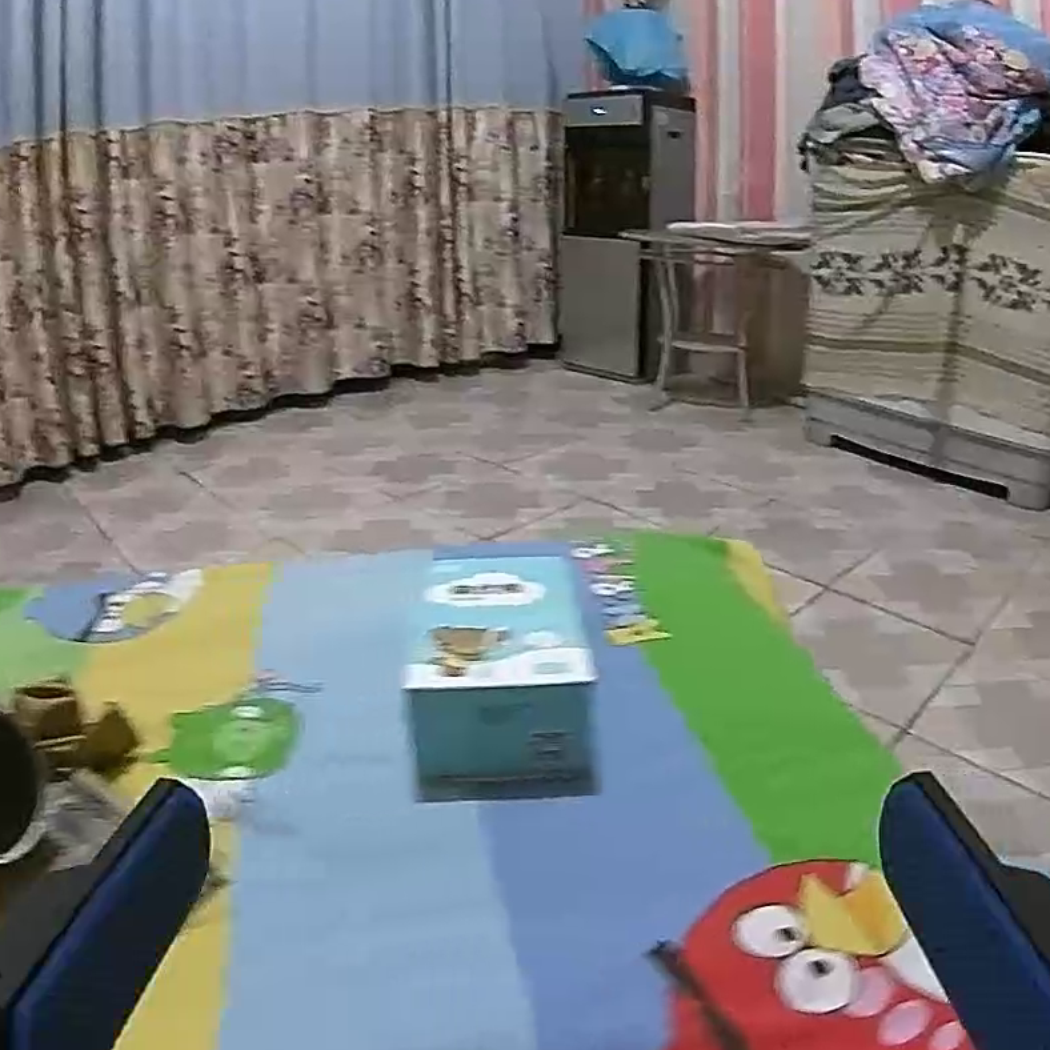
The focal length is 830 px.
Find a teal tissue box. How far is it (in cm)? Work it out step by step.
Position in the image: (499, 661)
Edges: (405, 673), (593, 673)
Size in pixels = 593 - 405 = 188 px
True size ~ 7.1 cm
Depth = focal length * true size / size in pixels = 830 * 7.1 / 188 = 31.3 cm
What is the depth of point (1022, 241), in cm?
157.5
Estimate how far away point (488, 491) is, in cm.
190.1
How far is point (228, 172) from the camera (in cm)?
212.5
